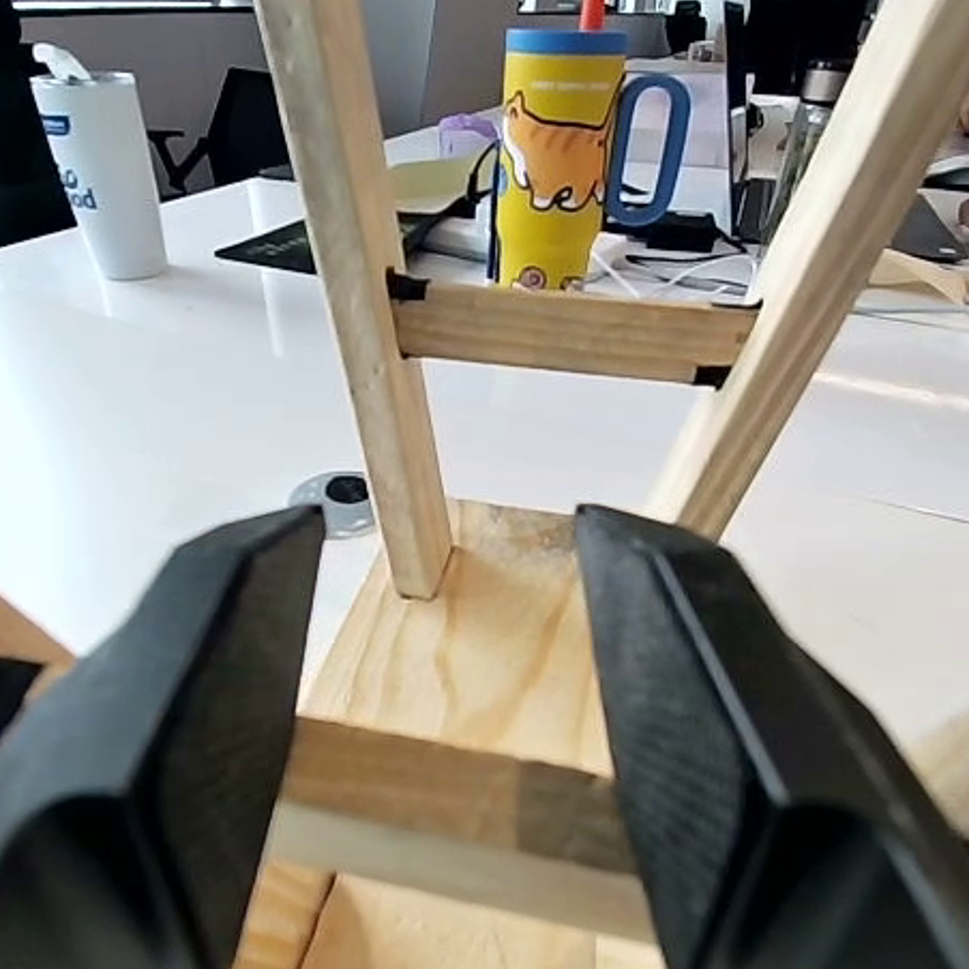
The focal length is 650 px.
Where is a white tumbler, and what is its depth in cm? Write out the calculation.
Position in the image: (95, 151)
Opposite edges: (59, 168), (151, 147)
Span in pixels = √((151 − 59)² + (168 − 147)²) = 94 px
Actual span ≈ 8.3 cm
Depth = focal length × actual span ÷ span in pixels = 650 × 8.3 ÷ 94 = 57.4 cm
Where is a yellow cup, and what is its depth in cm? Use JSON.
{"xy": [564, 161], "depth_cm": 46.0}
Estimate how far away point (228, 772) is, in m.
0.069
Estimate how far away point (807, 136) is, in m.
0.612
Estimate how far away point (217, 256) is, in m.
0.717
